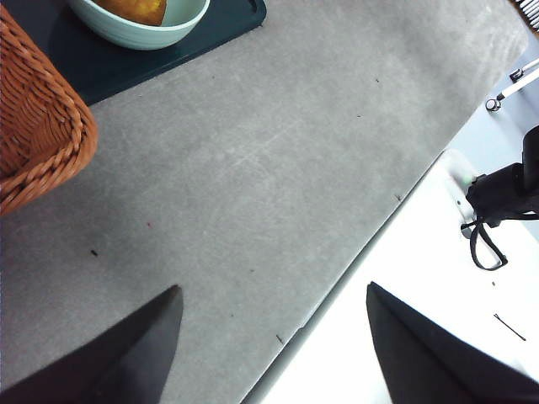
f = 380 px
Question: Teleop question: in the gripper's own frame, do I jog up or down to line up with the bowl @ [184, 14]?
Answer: up

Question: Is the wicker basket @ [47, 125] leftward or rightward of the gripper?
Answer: left

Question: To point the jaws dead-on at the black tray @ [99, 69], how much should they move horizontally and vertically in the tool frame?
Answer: left by 14.7 centimeters, up by 6.3 centimeters

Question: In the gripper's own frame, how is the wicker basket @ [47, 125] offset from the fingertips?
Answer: left by 14.8 centimeters, up by 3.1 centimeters, forward by 14.4 centimeters

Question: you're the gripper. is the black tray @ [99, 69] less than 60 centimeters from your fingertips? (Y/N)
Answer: Y

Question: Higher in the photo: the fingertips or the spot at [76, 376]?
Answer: the fingertips

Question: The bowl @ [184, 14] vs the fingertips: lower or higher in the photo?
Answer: higher

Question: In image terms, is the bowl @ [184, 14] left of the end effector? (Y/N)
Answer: Y

